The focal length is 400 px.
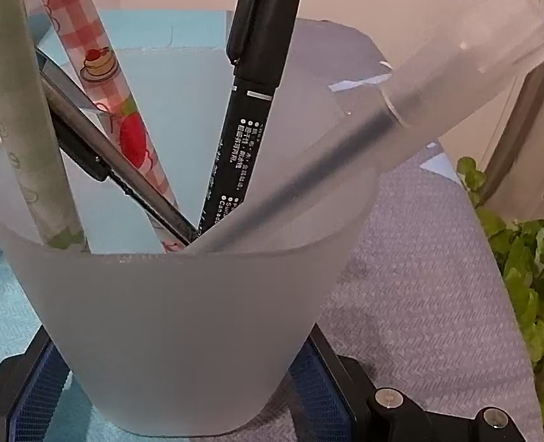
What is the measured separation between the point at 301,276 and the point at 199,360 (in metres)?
0.027

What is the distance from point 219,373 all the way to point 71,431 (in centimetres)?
6.7

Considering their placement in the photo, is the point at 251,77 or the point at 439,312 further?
the point at 439,312

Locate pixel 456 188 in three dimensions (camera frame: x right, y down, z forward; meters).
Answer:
(0.116, -0.019, 0.228)

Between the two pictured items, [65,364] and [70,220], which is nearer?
[70,220]

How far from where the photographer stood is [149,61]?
0.095 meters

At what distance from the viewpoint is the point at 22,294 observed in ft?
0.439

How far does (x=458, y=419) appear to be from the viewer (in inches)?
3.11

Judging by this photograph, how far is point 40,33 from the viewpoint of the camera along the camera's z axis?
1.077 feet

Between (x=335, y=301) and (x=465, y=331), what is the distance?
63mm

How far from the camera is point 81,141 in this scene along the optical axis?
0.071 meters

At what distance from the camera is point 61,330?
6.9 cm

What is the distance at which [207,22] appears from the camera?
14.84 inches

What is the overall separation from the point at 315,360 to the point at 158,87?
83 millimetres

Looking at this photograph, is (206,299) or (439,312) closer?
(206,299)

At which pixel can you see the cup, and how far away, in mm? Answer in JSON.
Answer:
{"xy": [177, 311], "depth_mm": 60}

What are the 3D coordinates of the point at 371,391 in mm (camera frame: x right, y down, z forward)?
(25, 40, 86)

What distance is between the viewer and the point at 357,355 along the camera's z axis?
0.143 m
